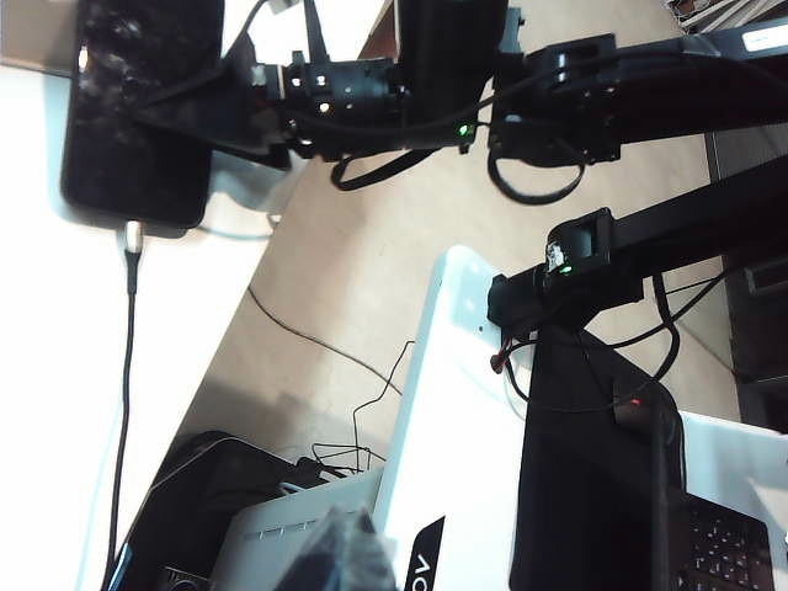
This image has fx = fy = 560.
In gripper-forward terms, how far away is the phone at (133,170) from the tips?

Around 26.2 centimetres to go.

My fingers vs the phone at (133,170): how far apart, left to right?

15.4 centimetres left, more or less.

